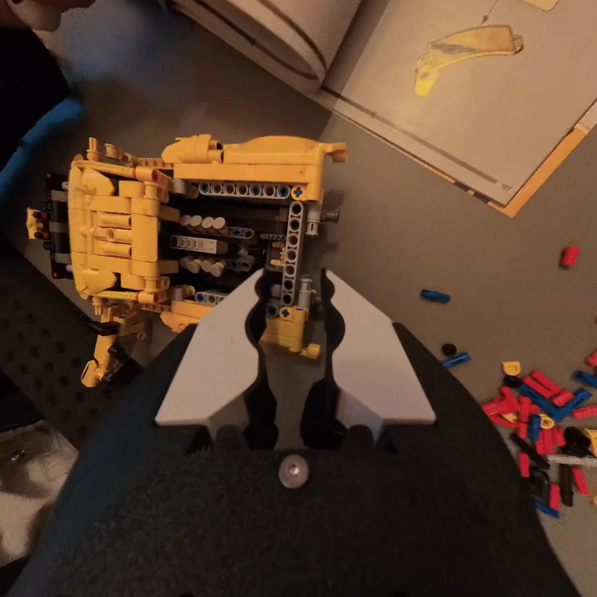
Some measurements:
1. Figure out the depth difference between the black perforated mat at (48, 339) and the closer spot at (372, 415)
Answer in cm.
17.0
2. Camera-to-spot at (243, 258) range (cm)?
15.2
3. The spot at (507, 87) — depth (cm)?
13.2
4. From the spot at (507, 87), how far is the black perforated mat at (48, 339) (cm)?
38.9
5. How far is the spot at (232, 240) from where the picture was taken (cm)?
15.8
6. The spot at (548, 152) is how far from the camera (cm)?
13.2
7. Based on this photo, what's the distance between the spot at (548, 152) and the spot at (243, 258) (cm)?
17.4
